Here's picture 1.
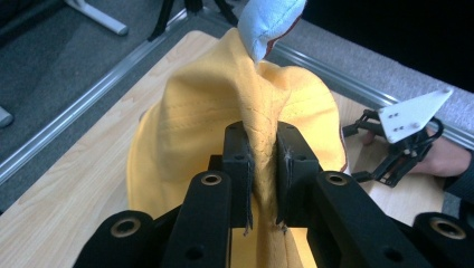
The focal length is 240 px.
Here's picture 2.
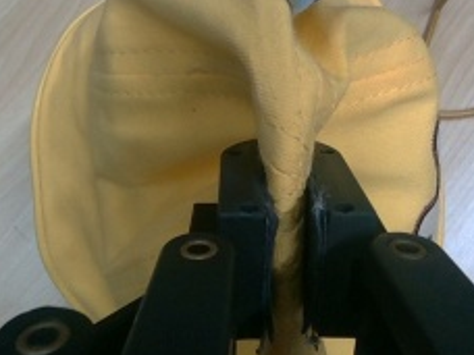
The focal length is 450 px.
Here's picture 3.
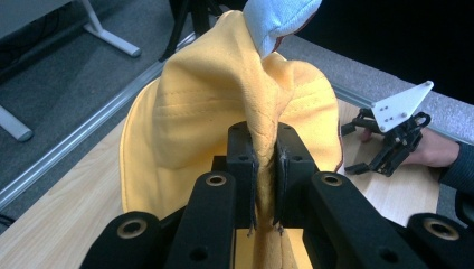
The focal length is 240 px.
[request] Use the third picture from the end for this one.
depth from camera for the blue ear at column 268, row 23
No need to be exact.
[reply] approximately 0.09 meters
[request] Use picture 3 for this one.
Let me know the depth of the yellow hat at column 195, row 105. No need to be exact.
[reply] approximately 0.13 meters
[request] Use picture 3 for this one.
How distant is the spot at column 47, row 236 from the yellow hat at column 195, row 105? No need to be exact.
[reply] approximately 0.42 meters
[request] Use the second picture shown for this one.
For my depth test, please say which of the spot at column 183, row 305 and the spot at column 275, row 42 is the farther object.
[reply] the spot at column 275, row 42
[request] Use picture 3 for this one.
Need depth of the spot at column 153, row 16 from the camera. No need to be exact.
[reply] approximately 1.77 meters
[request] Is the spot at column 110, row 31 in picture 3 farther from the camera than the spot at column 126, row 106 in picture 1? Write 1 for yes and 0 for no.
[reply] 1
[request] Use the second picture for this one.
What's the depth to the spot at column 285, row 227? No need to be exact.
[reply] approximately 0.09 meters
